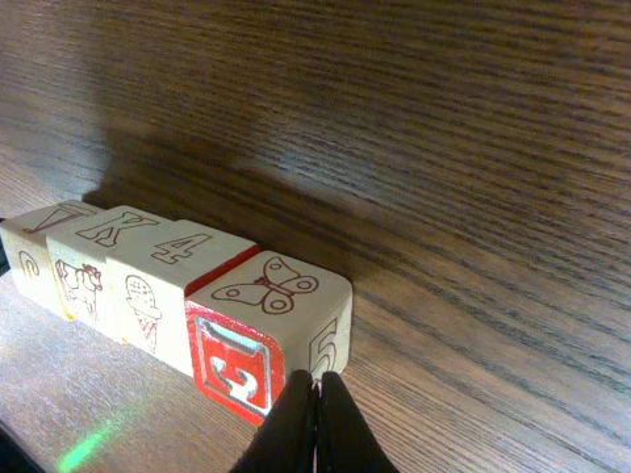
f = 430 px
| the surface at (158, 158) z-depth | 13.4 cm |
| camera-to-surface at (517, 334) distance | 9.3 cm |
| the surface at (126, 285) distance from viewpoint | 11.1 cm |
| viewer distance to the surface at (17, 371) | 29.3 cm |
